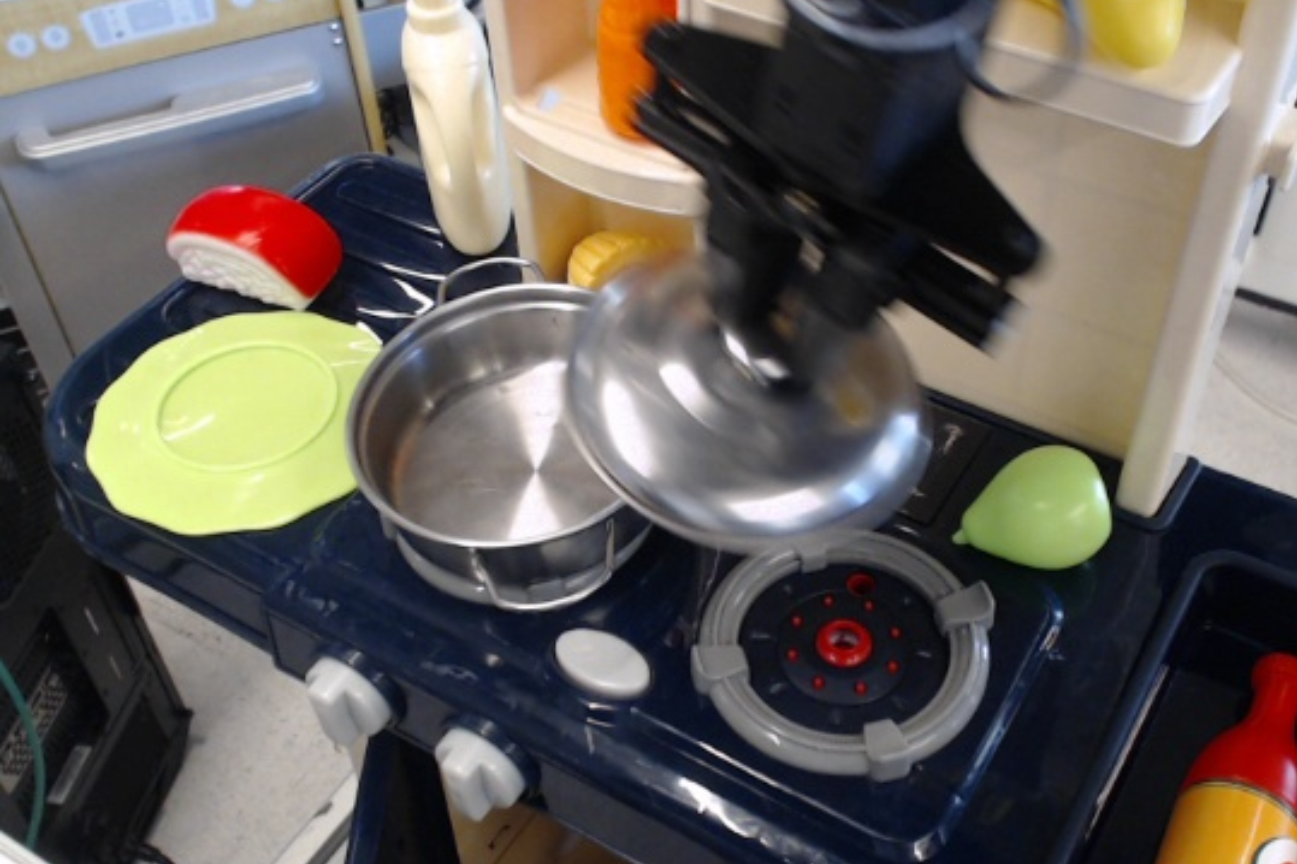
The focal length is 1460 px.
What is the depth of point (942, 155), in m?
0.31
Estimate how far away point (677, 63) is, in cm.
31.8
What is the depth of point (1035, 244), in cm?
30.3
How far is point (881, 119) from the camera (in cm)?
28.5
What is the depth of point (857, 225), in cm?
32.4
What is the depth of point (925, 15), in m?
0.27
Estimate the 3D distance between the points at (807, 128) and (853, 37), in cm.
3.6
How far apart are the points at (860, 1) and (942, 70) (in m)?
0.03
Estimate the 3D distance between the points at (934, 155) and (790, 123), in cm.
3.4
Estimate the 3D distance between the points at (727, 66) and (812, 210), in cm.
3.6
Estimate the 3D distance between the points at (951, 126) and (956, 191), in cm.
1.9
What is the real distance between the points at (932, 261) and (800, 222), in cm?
3.2
